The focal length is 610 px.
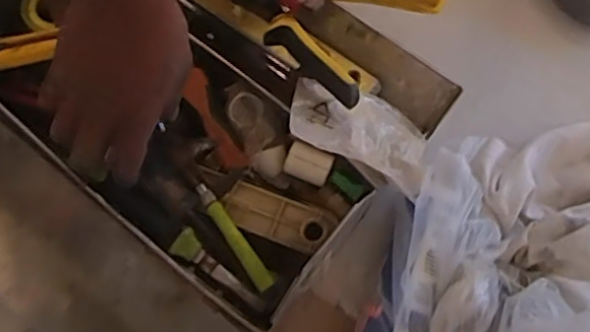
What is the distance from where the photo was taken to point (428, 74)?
21.21 inches

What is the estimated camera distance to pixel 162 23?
15.29 inches

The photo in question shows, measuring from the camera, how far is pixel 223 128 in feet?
1.672

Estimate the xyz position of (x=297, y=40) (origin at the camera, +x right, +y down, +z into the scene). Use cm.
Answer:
(0.2, -10.0, 48.7)

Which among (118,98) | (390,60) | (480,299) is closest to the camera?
(118,98)

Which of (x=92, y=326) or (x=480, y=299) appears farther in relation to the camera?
(x=92, y=326)

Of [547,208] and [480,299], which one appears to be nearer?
[480,299]

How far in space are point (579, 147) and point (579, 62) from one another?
0.114 m

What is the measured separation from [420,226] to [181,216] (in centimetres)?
18.5

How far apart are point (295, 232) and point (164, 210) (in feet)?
0.340

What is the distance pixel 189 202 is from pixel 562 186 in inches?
12.21

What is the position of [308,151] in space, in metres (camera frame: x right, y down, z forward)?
(0.010, -0.012, 0.487)

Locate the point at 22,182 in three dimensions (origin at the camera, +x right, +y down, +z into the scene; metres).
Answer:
(-0.234, 0.014, 0.519)

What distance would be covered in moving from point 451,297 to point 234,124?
216 mm

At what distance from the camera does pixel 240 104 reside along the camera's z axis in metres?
0.502

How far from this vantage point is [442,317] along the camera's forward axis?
45.1cm

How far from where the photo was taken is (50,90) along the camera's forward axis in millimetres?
425

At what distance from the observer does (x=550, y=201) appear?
1.717ft

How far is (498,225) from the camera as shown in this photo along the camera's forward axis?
485 mm

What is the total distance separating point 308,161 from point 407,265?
0.363 ft

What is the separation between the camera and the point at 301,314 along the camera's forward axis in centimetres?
51.7

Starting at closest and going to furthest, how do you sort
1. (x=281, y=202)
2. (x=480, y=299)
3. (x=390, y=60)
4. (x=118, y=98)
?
(x=118, y=98) → (x=480, y=299) → (x=281, y=202) → (x=390, y=60)

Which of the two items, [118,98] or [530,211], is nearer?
[118,98]
